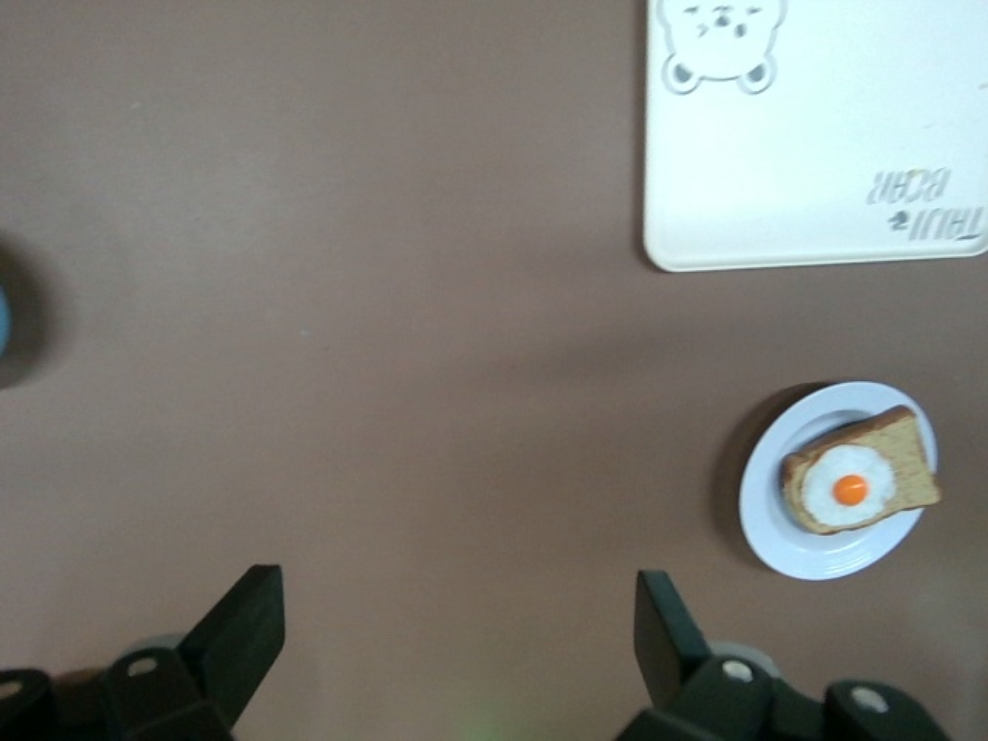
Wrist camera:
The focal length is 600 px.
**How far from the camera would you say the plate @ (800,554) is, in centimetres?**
63.3 cm.

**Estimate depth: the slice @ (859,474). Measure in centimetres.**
60.1 cm.

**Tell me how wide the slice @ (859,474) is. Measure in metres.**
0.141 m.

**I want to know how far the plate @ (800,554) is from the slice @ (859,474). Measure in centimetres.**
10.5 cm.

